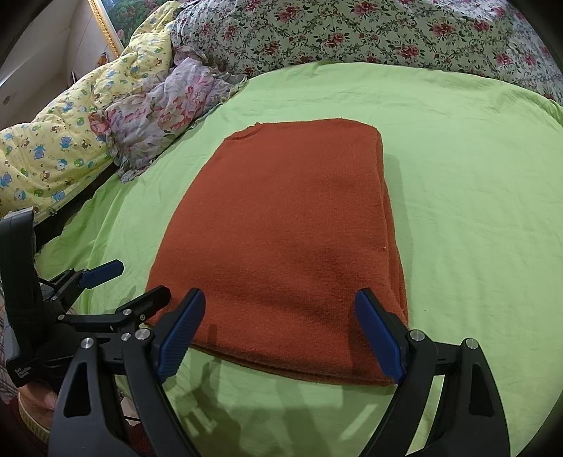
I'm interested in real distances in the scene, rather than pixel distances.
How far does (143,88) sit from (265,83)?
331mm

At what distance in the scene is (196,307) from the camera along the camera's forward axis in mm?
103

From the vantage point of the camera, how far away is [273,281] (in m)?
0.14

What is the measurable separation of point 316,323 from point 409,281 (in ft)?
0.27

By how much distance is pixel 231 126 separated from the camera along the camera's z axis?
398 mm

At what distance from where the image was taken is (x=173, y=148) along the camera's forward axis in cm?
45.5

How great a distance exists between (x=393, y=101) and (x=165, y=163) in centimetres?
46.7

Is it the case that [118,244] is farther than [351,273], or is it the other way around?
[118,244]

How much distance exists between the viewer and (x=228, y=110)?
0.44 metres

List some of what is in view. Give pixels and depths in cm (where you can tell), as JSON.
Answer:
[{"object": "rose-patterned cover", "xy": [369, 31]}, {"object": "rust-orange knitted garment", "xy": [289, 225], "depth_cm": 16.3}, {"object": "crumpled floral cloth", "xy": [169, 109], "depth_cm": 42.2}, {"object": "green sheet", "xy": [474, 196]}]

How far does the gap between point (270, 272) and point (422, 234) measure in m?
0.14

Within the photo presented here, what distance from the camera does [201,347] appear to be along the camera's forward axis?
154mm

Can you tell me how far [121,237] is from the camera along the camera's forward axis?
0.993 ft

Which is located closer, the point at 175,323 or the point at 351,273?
the point at 175,323

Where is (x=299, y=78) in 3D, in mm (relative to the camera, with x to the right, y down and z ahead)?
(46, -350, 396)

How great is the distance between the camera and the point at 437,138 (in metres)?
0.21

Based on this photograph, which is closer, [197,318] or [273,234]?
[197,318]

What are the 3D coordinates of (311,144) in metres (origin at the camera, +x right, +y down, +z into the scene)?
(0.034, -0.094, 0.214)
